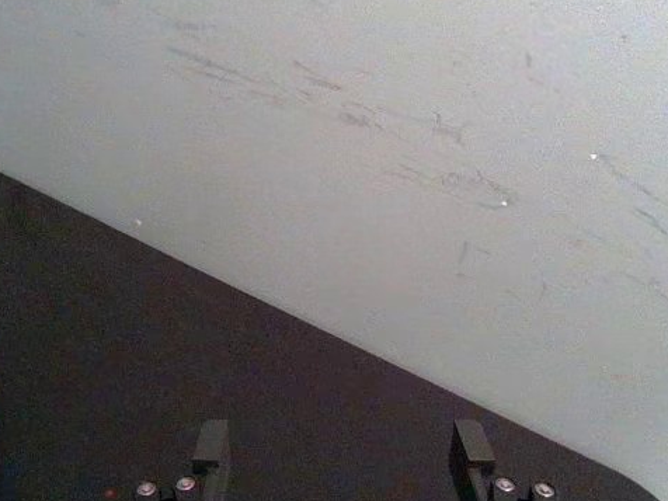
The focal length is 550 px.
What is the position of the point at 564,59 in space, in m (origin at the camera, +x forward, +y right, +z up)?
(0.350, 0.144, 0.119)

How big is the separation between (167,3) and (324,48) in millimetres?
123

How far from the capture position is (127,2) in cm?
40.7

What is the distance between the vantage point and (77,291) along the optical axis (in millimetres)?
375

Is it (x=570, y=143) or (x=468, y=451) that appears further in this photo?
(x=570, y=143)

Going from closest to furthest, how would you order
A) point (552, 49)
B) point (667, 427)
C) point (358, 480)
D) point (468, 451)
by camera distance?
point (468, 451), point (358, 480), point (552, 49), point (667, 427)

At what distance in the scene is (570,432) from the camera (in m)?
0.43

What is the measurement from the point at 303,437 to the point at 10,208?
29.5 cm

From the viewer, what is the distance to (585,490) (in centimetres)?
39.3

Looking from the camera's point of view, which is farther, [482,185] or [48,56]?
[48,56]

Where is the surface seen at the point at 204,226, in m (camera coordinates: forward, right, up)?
(0.451, -0.106, 0.019)

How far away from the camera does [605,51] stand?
0.34m

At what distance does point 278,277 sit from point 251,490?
7.48 inches

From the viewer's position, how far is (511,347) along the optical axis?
0.42 meters

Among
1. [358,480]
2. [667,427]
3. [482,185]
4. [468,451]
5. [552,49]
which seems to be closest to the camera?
[468,451]

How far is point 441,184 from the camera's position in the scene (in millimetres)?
394

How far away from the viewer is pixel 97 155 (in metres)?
0.45

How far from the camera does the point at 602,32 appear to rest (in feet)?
1.12

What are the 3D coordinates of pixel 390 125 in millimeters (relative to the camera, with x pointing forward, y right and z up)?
(389, 39, 87)

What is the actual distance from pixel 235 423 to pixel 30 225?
0.23 m

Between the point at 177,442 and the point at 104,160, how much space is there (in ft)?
0.85

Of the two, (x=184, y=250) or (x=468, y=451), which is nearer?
(x=468, y=451)

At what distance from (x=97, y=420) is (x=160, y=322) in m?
0.10
